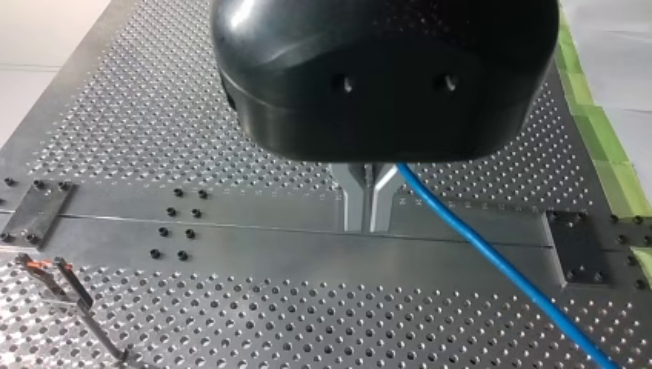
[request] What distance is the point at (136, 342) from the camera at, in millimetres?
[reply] The camera is 454 mm from the point at (136, 342).
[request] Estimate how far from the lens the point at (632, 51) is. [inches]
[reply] Depth: 31.8 in.
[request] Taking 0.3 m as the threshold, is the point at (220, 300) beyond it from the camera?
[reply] Yes.
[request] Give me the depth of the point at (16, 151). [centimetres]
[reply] Looks like 61.9 cm.
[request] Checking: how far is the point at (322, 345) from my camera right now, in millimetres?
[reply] Looks like 455 mm.
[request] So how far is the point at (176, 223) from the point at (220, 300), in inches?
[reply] About 4.7 in apart.
